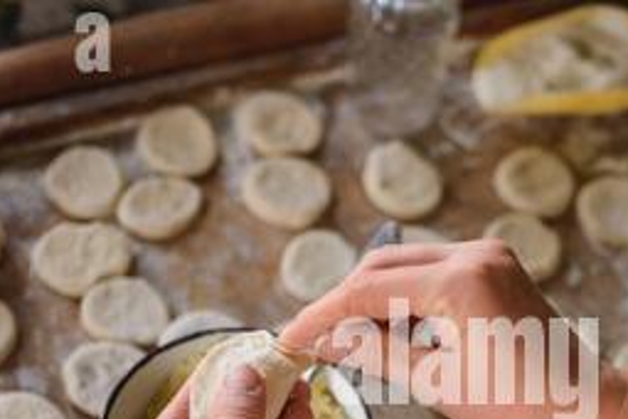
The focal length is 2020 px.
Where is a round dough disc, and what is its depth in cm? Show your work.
Position in the image: (232, 358)
Edges: (190, 405), (286, 356)
Apparent size = sqrt((286 - 190)^2 + (405 - 356)^2) = 108 px
Actual size: about 5.7 cm
Depth = focal length * actual size / apparent size = 2020 * 5.7 / 108 = 106.6 cm
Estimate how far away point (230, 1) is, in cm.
138.6
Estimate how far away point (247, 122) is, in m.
1.37
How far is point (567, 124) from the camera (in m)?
1.42
